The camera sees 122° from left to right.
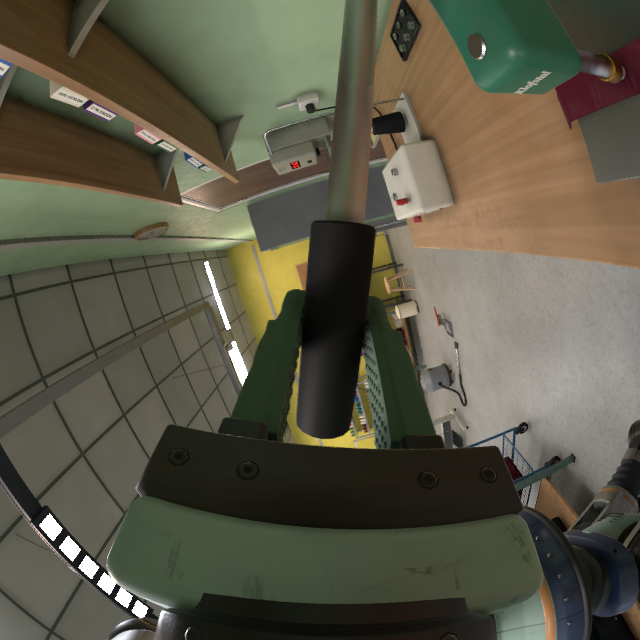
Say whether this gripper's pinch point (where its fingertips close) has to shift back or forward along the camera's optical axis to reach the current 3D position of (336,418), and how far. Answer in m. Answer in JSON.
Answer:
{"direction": "back", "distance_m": 0.028}

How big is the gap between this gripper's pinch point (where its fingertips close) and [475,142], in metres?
0.540

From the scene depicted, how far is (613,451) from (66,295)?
12.247ft

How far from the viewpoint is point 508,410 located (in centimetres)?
227.5

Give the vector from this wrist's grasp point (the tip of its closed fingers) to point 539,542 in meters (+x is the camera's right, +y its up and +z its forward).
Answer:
(0.321, -0.341, 0.106)

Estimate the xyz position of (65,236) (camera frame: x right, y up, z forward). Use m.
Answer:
(-1.491, 0.489, 1.264)

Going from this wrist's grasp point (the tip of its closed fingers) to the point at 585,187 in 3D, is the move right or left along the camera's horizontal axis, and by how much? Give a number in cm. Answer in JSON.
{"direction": "right", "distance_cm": 32.7}

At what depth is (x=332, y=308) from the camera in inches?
4.98

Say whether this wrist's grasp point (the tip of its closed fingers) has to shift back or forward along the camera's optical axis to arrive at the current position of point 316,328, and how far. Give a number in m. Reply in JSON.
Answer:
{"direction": "back", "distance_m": 0.037}

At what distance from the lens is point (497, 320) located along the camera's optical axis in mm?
2199

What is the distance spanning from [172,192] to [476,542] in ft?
4.464

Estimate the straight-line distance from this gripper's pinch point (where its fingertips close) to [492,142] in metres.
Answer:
0.495

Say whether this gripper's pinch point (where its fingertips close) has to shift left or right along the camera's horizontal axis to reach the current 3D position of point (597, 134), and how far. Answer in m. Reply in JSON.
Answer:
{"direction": "right", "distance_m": 0.244}

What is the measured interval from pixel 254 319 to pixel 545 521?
20.065ft

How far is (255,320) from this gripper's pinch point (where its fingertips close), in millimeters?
6147

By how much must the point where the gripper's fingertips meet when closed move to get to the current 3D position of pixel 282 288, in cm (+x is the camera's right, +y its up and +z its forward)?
(-76.3, 62.6, 581.9)

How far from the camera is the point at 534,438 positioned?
6.002 feet

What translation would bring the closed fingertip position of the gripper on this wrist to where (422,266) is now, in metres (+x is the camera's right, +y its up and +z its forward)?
(1.439, 0.748, 3.857)

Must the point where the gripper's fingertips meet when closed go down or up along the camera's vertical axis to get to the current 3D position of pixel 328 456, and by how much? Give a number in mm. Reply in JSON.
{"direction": "down", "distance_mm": 36}

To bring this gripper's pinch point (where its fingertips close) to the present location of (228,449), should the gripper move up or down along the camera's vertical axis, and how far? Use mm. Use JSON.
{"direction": "down", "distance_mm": 35}
